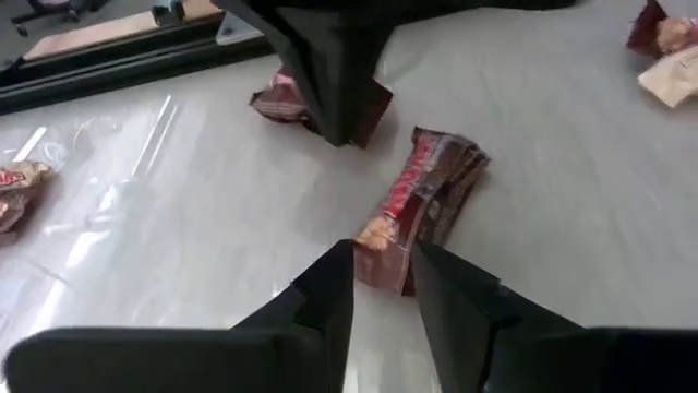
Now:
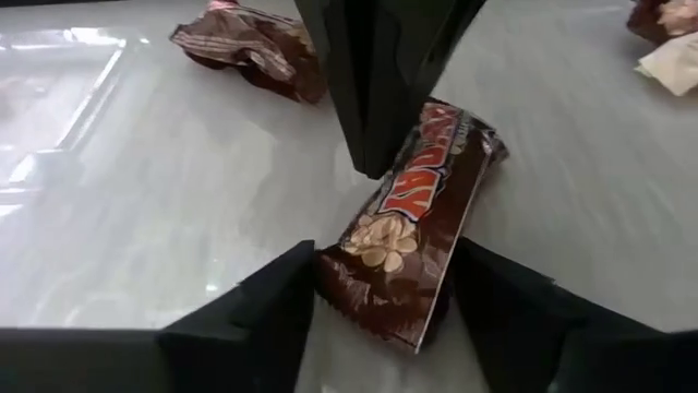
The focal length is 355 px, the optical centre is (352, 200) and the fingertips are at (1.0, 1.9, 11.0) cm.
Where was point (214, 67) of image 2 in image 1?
[283, 122]
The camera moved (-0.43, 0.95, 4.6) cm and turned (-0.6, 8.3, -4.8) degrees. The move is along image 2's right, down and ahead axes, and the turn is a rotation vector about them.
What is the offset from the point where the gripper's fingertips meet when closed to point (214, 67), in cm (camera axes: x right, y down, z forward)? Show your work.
Match in image 1: (283, 122)
Lens distortion: small
Without the rotation = (283, 122) rotated by (0.6, -8.3, 4.8) degrees = (235, 107)
Parallax in y = 107 - 67 = 40 px
Pixels from centre = 107 - 200 = -93 px
Depth = (focal length * move down - pixels from centre * move ahead) / parallax = (355 * 0.95 - (-93) * 4.6) / 40 = (337.25 - (-427.8)) / 40 = 765.05 / 40 = 19.1 cm
Right of the camera = (x - centre x) * depth / focal length = (214 - 352) * 19.1 / 355 = -7.4 cm
Down from the camera = (y - centre y) * depth / focal length = (67 - 200) * 19.1 / 355 = -7.2 cm
Offset = (right, down, depth) - fingertips = (-7.4, -7.2, 19.1) - (1.0, 1.9, 11.0) = (-8.4, -9.1, 8.1) cm
Between the fingers? no
